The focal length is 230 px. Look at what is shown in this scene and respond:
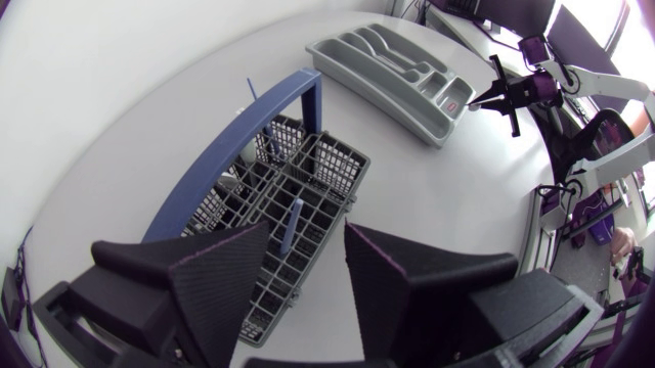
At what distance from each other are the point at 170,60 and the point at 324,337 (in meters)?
0.67

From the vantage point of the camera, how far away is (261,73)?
19.60 inches

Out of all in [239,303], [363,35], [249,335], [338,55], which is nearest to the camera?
[239,303]

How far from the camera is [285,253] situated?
0.611ft

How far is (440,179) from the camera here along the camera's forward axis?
0.38 m

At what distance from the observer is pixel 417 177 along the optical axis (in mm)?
375

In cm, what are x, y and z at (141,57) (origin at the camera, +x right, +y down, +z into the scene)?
(-42.3, -26.2, 39.1)

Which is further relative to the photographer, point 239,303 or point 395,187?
point 395,187

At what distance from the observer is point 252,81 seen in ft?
1.58

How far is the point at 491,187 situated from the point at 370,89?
0.32m

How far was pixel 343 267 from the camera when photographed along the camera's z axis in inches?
11.57

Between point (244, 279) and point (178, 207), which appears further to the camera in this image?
point (178, 207)

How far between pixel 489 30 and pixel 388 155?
1.34 meters

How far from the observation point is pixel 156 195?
32.7 centimetres

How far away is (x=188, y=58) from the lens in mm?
511

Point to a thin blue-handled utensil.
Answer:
(294,221)

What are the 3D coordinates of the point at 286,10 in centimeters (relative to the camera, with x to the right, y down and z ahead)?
(-11.0, -53.9, 66.5)

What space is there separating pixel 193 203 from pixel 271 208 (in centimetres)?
10.4
